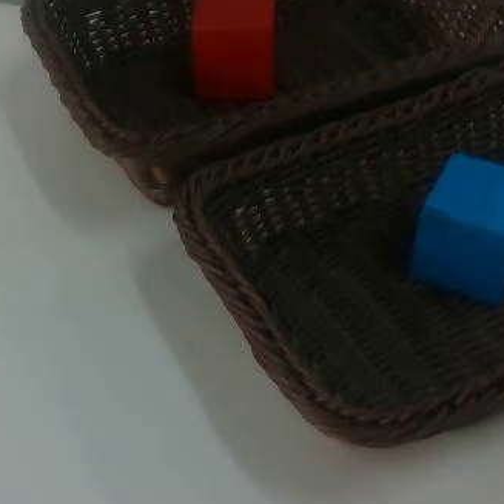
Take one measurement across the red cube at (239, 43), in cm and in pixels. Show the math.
Actual span ≈ 5.0 cm
Endpoints: (191, 43), (273, 43)
Span in pixels = 273 - 191 = 82 px
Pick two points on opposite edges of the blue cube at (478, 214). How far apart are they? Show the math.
Actual span ≈ 6.8 cm
Endpoints: (452, 291), (495, 164)
Span in pixels = √((495 - 452)² + (291 - 164)²) = 134 px
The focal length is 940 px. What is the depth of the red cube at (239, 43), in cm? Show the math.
Distance = focal length × actual span / span in pixels = 940 × 5.0 / 82 = 57.3 cm
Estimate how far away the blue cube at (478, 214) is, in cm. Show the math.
Distance = focal length × actual span / span in pixels = 940 × 6.8 / 134 = 47.7 cm
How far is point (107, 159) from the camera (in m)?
0.61
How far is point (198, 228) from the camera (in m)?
0.47
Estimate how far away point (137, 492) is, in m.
0.45
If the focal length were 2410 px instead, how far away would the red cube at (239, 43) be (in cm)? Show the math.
Distance = focal length × actual span / span in pixels = 2410 × 5.0 / 82 = 147.0 cm
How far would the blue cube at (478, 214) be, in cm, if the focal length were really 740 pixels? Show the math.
Distance = focal length × actual span / span in pixels = 740 × 6.8 / 134 = 37.6 cm
